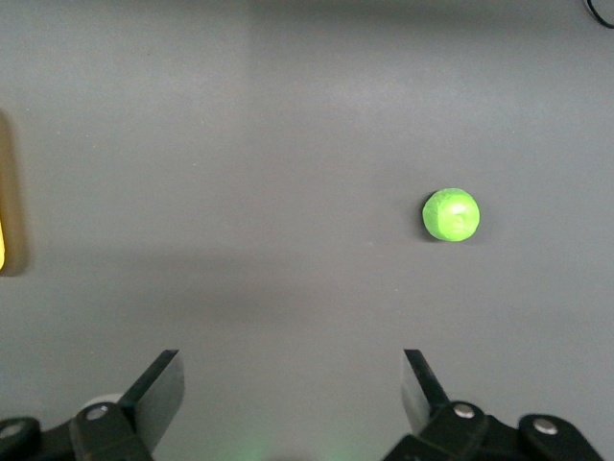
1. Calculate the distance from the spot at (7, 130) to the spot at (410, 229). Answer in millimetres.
626 mm
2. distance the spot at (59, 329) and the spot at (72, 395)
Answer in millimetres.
123 mm
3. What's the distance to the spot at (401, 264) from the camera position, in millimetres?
584 mm
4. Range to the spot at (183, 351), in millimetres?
622 mm
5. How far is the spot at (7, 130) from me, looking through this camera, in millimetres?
551 mm
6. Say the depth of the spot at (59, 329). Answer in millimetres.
617 mm
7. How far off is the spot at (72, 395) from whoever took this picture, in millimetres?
641 mm
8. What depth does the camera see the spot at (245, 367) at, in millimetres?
625 mm
